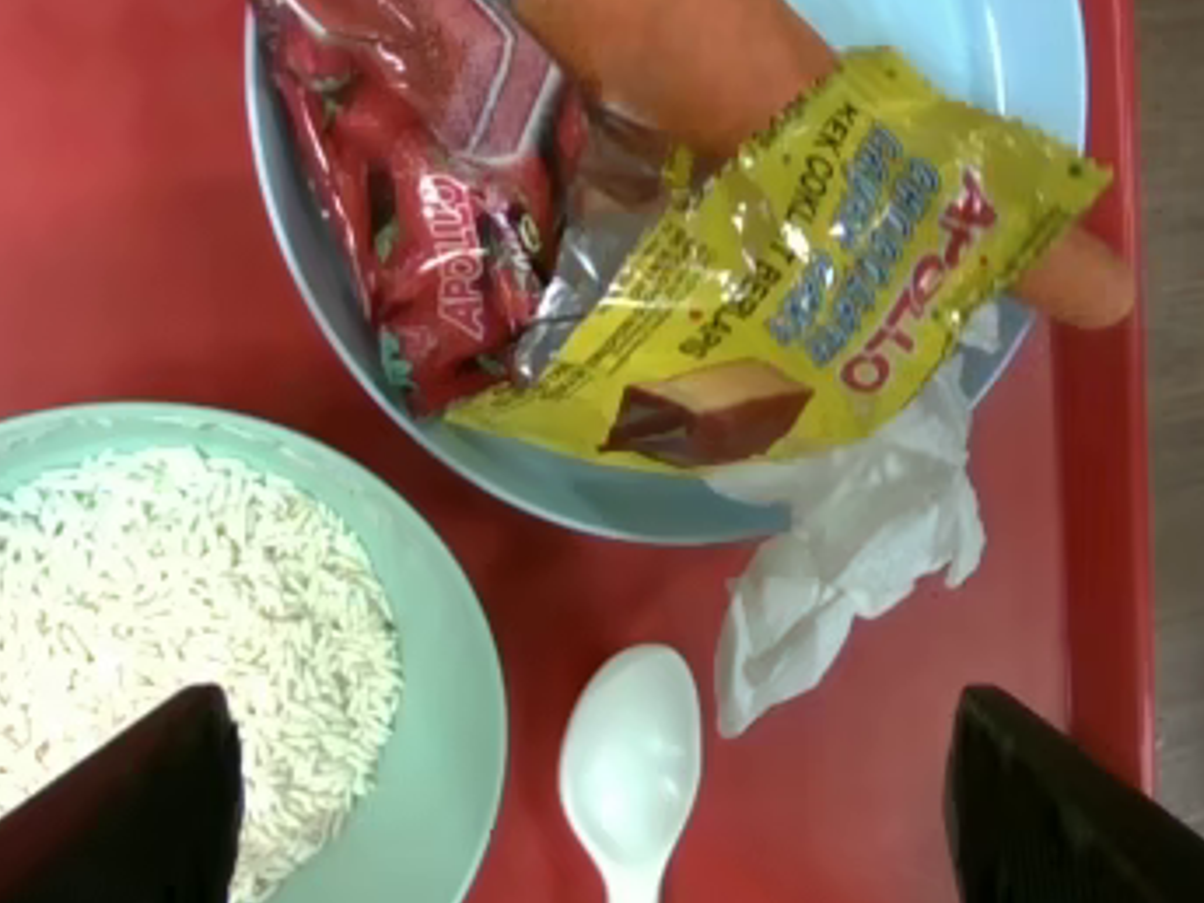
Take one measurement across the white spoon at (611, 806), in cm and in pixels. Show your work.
Physical span ~ 2.9 cm
Edges: (565, 806), (691, 806)
Span in the image = 691 - 565 = 126 px
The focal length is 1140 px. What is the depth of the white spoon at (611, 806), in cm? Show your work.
Distance from the camera = focal length * physical span / span in the image = 1140 * 2.9 / 126 = 26.2 cm
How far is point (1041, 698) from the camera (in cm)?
30.1
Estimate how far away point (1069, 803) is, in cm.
7.2
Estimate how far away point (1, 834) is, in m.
0.068
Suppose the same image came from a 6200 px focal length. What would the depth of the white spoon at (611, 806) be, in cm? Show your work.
Distance from the camera = focal length * physical span / span in the image = 6200 * 2.9 / 126 = 142.7 cm
